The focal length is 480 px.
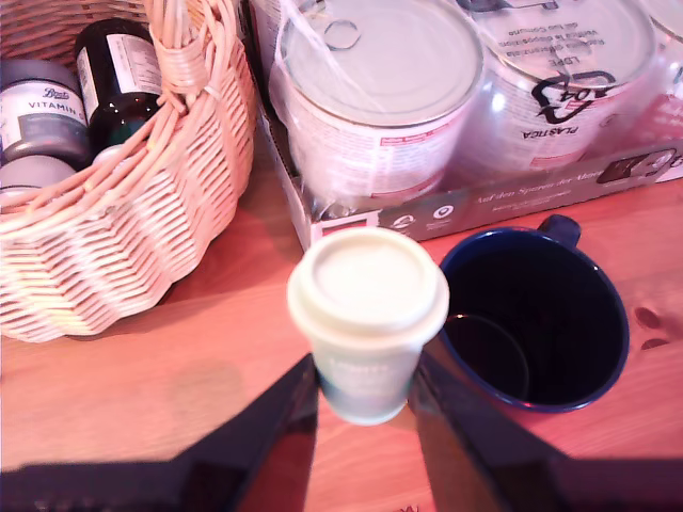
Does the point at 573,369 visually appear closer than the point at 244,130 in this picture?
Yes

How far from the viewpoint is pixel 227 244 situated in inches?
11.89

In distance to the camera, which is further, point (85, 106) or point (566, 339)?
point (85, 106)

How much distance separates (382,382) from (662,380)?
24.4 cm

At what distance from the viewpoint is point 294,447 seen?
10.2cm

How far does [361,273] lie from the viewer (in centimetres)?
9.9

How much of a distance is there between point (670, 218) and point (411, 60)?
230 mm

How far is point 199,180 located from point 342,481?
163 mm

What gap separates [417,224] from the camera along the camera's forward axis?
0.929ft

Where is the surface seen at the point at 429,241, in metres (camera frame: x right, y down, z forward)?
(0.057, -0.009, 0.309)

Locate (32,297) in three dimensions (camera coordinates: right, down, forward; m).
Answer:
(-0.131, 0.017, 0.208)

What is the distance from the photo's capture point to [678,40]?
250 millimetres

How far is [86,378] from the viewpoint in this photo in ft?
0.849

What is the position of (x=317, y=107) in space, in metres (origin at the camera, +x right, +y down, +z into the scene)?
(-0.010, -0.066, 0.213)

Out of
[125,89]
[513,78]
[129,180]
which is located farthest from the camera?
[125,89]

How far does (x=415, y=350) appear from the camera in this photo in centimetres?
9.9

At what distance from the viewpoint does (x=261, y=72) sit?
27.0 centimetres

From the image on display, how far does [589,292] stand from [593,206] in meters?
0.148

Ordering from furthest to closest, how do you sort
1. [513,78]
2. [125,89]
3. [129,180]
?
1. [125,89]
2. [513,78]
3. [129,180]

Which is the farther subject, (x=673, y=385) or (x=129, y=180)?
(x=673, y=385)

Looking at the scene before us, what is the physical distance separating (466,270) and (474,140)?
3.08 inches

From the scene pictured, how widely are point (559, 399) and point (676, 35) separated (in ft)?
0.649

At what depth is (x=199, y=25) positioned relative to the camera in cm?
22.4
